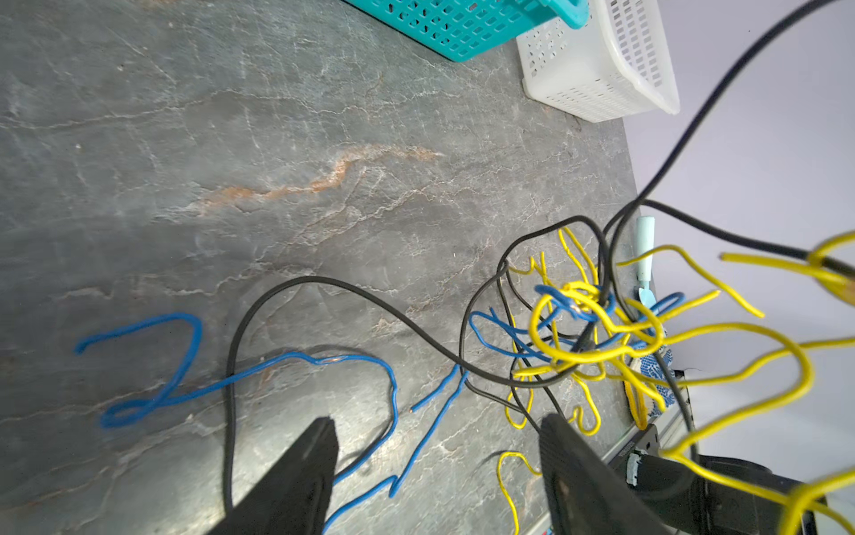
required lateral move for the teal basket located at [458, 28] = Right.
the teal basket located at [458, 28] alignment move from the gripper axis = 0.9 inches to the right, 5.3 inches up.
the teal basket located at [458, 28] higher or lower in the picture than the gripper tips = Higher.
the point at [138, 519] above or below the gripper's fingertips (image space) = Below.
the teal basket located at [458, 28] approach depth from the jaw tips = 8.8 inches.
